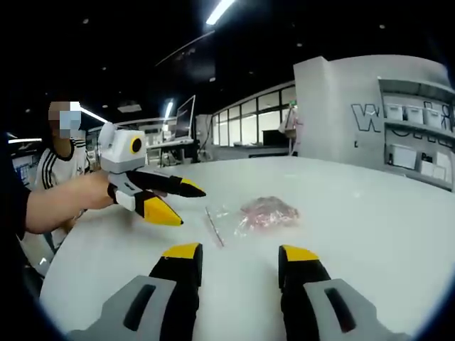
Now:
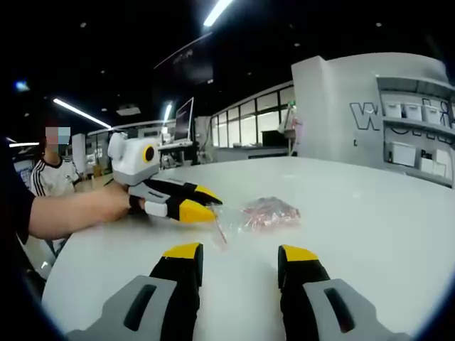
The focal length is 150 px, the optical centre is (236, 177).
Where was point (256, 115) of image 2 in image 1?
[257, 114]
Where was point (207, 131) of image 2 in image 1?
[208, 130]
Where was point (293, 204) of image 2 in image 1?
[292, 204]
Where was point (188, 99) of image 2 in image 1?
[190, 97]
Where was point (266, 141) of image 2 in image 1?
[266, 140]
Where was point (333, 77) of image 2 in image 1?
[335, 77]
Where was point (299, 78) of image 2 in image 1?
[301, 78]
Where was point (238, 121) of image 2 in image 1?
[239, 120]
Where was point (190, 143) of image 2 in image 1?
[191, 140]
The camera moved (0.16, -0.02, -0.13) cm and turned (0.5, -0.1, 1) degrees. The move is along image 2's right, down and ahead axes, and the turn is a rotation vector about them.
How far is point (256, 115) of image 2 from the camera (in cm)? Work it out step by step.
Same point in image 1: (257, 114)
Lens distortion: too large to triangulate
Depth by eye ≈ 403.5 cm
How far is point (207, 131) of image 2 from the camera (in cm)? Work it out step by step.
Same point in image 1: (208, 130)
Lens distortion: small
Without the rotation = (208, 130) rotated by (-0.5, 0.1, -1) degrees = (208, 132)
Shift in x = 208 - 207 = 1 px, too small to triangulate
Depth by eye ≈ 490.4 cm
